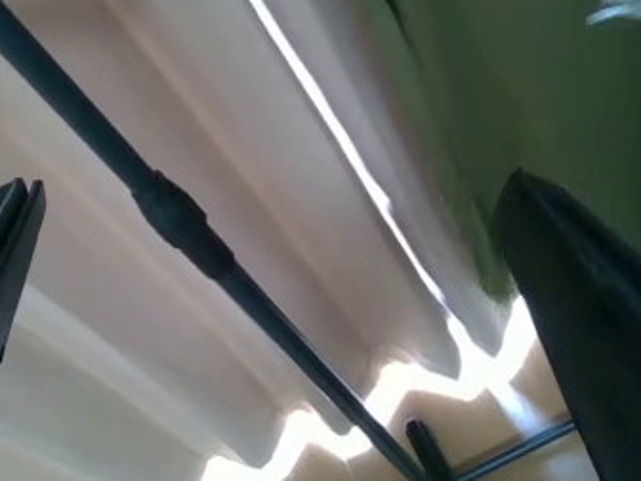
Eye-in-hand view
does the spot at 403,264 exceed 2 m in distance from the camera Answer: No.
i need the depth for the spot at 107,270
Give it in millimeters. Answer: 744 mm.
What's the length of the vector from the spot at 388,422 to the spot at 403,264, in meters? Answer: 0.377 m.
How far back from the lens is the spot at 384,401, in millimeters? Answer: 1140 mm.
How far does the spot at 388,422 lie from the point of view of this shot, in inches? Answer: 44.2 in.
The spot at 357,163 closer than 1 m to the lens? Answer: Yes.
